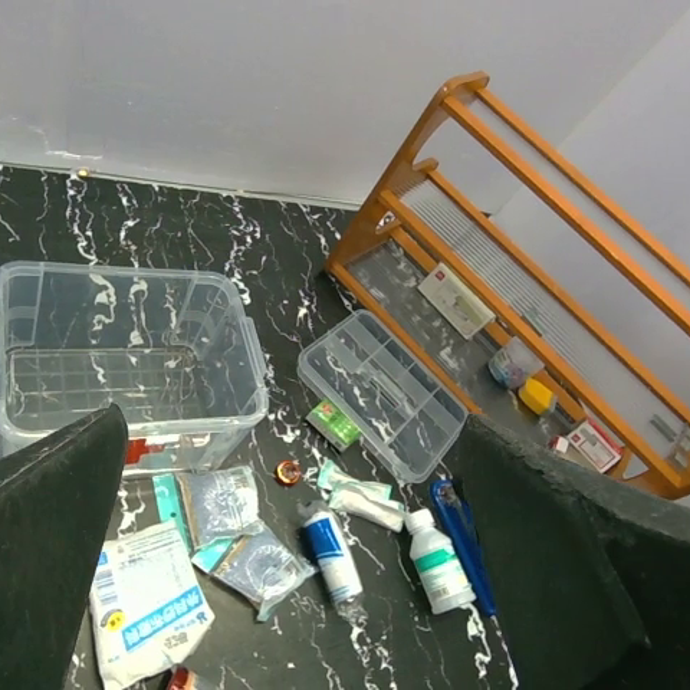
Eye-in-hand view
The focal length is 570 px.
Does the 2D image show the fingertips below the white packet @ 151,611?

No.

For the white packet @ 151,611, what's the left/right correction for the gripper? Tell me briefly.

117 mm to the left or so.

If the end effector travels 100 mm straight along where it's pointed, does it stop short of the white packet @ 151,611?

no

